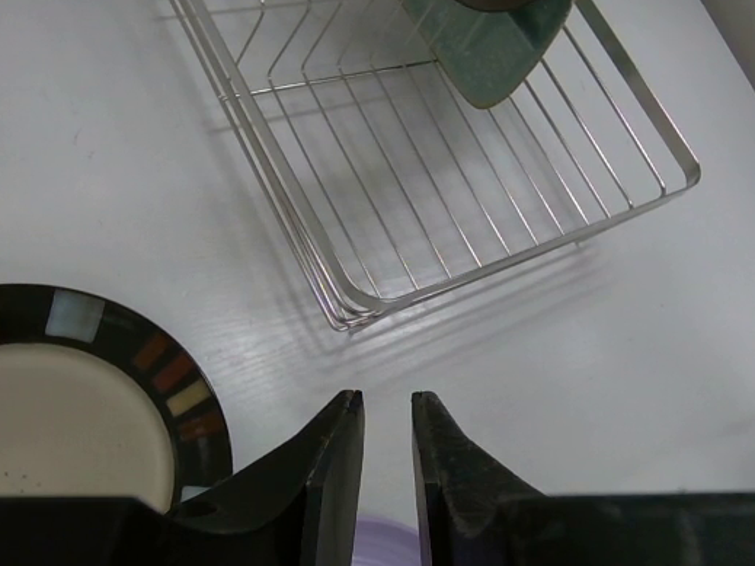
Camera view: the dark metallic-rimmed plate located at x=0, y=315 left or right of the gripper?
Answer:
Left
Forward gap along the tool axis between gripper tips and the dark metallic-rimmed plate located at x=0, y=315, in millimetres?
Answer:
Roughly 129 millimetres
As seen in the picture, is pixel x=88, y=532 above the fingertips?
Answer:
No
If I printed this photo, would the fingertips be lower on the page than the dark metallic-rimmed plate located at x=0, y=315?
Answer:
Yes
